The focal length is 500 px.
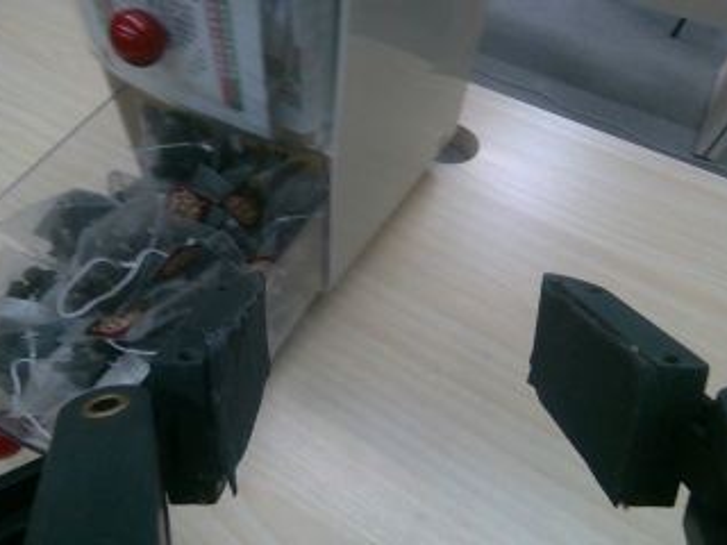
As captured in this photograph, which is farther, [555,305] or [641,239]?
[641,239]

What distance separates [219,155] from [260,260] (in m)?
0.056

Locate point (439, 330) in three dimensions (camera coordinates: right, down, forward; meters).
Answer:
(0.040, 0.030, 0.260)

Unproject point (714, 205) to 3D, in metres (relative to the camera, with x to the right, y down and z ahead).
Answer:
(0.237, -0.045, 0.335)

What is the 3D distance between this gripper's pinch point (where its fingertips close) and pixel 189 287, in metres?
0.112

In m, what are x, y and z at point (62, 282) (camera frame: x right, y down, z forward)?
(-0.134, 0.005, 0.217)

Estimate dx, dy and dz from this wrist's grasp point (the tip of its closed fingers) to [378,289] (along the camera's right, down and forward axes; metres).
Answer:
(0.001, 0.003, 0.159)

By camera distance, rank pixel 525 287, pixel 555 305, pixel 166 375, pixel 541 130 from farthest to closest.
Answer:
pixel 541 130 → pixel 525 287 → pixel 555 305 → pixel 166 375

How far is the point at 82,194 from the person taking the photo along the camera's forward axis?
0.219 meters

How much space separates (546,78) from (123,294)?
5.769 feet

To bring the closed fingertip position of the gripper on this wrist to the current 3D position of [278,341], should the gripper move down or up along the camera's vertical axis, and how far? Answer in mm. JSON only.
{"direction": "down", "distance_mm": 25}

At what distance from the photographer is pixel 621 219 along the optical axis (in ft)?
1.050

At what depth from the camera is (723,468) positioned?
0.061 metres

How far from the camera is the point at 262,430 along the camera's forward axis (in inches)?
8.74

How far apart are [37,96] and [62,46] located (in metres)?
0.068

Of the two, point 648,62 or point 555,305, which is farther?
point 648,62

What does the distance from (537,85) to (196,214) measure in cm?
166.9

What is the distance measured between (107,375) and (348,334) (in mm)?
114

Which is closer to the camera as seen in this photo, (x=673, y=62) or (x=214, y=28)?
(x=214, y=28)

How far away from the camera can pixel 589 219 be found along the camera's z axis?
0.318m

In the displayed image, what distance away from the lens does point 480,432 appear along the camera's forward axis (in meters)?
0.229

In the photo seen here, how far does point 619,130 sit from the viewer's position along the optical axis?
1.518m

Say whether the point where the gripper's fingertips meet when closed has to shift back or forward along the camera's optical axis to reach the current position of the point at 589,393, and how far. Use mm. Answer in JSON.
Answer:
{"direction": "back", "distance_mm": 31}

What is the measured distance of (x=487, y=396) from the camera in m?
0.240

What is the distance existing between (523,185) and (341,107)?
204mm

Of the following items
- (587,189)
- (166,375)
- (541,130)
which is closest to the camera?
(166,375)

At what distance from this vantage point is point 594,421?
8.0 cm
